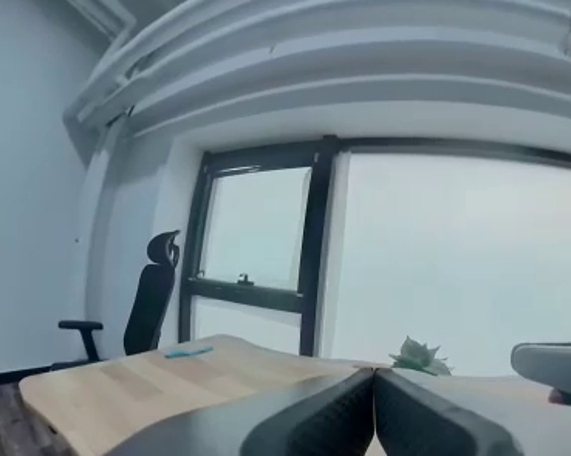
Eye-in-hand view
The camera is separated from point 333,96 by 0.991 m.
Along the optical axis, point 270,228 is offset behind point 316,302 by 0.315 m.
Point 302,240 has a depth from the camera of 1.180 m.
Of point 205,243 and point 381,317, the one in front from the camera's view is point 381,317.
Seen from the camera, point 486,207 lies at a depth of 0.830 m.
